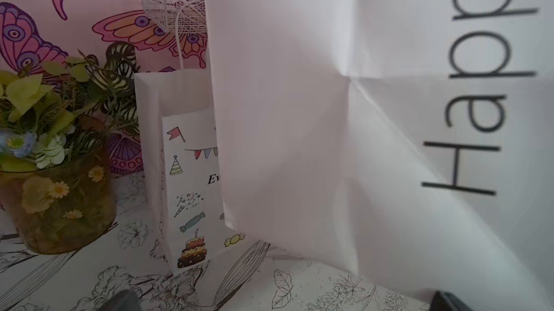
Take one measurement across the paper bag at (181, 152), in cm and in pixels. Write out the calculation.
Actual size ≈ 28.7 cm
Edge pixels: (164, 72), (205, 260)
Size in the image = √((205 − 164)² + (260 − 72)²) = 192 px
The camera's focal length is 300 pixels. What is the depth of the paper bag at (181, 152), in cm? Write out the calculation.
Distance from the camera = focal length × actual size / size in the image = 300 × 28.7 / 192 = 44.8 cm
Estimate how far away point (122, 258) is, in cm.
49.2
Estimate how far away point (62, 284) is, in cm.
44.4
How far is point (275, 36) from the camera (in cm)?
11.3
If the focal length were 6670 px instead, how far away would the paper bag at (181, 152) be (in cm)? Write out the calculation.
Distance from the camera = focal length × actual size / size in the image = 6670 × 28.7 / 192 = 997.0 cm
